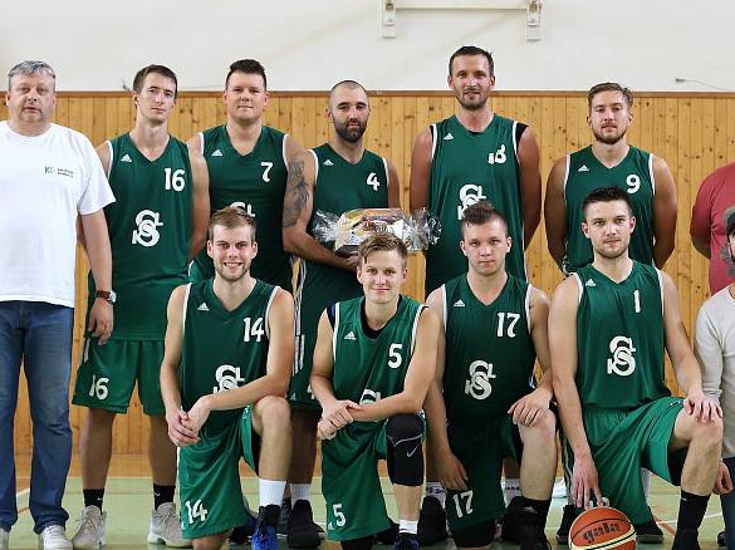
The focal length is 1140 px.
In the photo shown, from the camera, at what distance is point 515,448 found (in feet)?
14.8

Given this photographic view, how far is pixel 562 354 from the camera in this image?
438 cm

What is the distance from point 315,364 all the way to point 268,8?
516 centimetres

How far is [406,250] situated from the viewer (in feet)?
14.6

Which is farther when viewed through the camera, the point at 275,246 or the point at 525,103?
the point at 525,103

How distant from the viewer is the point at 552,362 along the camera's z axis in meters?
4.45

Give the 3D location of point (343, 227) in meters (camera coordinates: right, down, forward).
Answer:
(-0.10, -0.21, 5.00)

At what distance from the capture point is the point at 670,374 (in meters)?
8.85

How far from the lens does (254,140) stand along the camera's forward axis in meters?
5.24

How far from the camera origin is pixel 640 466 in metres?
4.24

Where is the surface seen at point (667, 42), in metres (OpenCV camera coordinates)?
(2.37, -1.84, 8.93)

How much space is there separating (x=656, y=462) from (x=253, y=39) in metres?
5.81

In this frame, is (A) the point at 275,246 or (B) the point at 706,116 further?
(B) the point at 706,116

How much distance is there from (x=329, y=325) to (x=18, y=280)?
4.02 ft

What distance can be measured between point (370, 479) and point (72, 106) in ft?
18.3

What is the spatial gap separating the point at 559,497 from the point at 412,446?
2455mm

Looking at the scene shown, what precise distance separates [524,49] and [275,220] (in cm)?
431

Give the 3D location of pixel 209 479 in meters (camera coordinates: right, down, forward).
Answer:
(-0.62, 0.80, 4.49)

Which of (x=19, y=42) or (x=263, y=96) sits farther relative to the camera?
(x=19, y=42)

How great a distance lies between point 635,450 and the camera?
13.9 ft

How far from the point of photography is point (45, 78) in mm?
4554
